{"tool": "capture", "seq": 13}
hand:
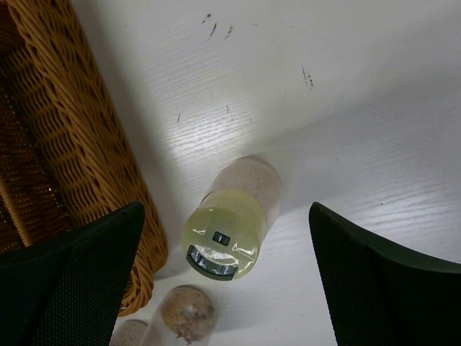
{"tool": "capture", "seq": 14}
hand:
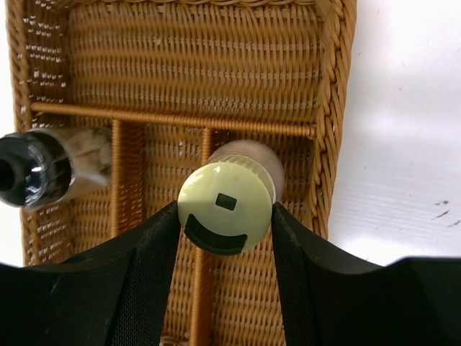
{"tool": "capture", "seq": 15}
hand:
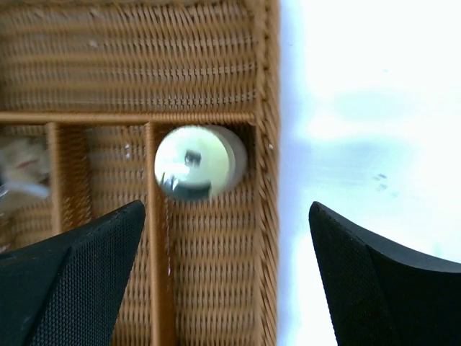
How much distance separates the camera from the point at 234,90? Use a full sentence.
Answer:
The point at 234,90 is at a depth of 27.1 cm.
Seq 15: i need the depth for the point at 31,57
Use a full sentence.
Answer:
Along the camera's viewing axis, the point at 31,57 is 27.7 cm out.
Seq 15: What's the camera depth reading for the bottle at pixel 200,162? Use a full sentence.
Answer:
The bottle at pixel 200,162 appears at a camera distance of 17.4 cm.
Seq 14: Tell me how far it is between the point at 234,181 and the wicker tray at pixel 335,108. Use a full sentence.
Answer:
The actual distance between the point at 234,181 and the wicker tray at pixel 335,108 is close to 11.6 cm.
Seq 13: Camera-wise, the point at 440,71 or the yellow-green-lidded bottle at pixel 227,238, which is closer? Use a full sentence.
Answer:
Comparing the point at 440,71 with the yellow-green-lidded bottle at pixel 227,238, the nearer to the camera is the yellow-green-lidded bottle at pixel 227,238.
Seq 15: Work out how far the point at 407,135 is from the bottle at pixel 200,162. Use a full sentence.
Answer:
The 3D distance between the point at 407,135 and the bottle at pixel 200,162 comes to 21.5 cm.
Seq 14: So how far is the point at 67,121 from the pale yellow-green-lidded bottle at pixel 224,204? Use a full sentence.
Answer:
The direct distance between the point at 67,121 and the pale yellow-green-lidded bottle at pixel 224,204 works out to 25.2 cm.
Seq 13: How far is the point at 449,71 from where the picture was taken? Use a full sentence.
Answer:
The estimated depth of the point at 449,71 from the camera is 20.6 cm.
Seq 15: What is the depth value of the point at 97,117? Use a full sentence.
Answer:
From where the picture was taken, the point at 97,117 is about 22.8 cm away.
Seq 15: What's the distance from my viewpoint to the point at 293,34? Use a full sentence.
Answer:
The camera is separated from the point at 293,34 by 26.8 cm.
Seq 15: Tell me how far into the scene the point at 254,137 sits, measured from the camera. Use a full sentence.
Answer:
Along the camera's viewing axis, the point at 254,137 is 27.6 cm out.
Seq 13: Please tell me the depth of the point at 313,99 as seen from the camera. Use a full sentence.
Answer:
The z-distance from the camera to the point at 313,99 is 23.0 cm.
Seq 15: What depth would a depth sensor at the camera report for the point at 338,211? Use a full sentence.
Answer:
The distance from the camera to the point at 338,211 is 28.7 cm.
